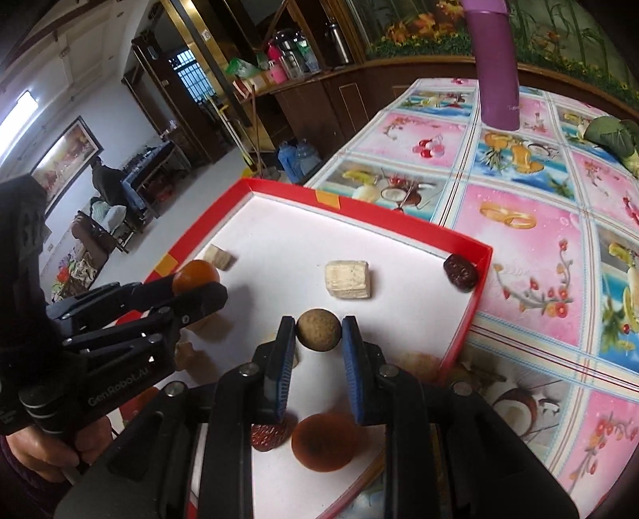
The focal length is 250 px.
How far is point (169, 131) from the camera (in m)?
3.151
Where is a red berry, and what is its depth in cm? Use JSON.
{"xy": [268, 435], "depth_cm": 11.1}
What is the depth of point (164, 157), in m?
2.790
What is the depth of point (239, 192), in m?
0.272
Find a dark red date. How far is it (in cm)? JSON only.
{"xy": [459, 272], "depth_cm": 13.5}
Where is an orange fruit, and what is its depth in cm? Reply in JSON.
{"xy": [324, 439], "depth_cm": 9.0}
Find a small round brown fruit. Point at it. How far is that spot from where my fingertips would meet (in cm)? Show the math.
Where the fingertips would meet: at (318, 331), depth ≈ 12.9 cm
Small round brown fruit: at (318, 329), depth ≈ 11.4 cm
Ahead = object depth - fingertip depth = 11.4 - 12.9 = -1.5 cm
Right of the fingertips ≈ 0.0 cm
Down from the fingertips ≈ -0.5 cm
Total distance = sqrt(ahead^2 + right^2 + down^2) = sqrt((-1.5)^2 + 0.0^2 + (-0.5)^2) = 1.6 cm
